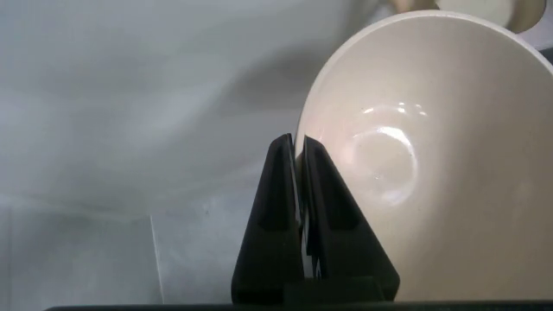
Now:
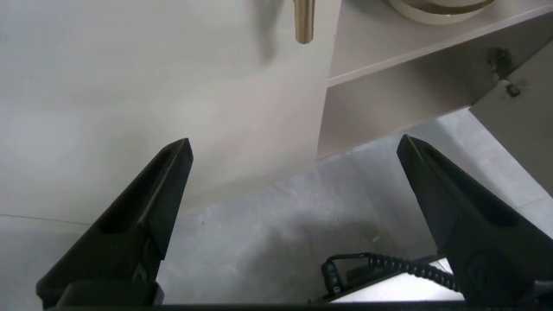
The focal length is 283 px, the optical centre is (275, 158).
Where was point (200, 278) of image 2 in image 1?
[201, 265]
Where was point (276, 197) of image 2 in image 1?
hidden
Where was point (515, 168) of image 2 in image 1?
hidden
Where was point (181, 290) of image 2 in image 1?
[182, 276]
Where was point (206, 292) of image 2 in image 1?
[208, 279]
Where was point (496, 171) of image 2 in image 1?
hidden
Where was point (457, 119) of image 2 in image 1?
hidden
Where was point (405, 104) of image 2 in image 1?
hidden
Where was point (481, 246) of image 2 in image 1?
on the gripper
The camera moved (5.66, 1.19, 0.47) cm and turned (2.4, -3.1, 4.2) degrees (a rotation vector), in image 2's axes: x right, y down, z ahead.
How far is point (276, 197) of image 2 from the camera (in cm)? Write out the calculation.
In image 1: hidden, so can't triangulate
Depth ≈ 68.6 cm
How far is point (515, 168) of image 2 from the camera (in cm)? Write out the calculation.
In image 1: hidden, so can't triangulate
Depth ≈ 66.9 cm
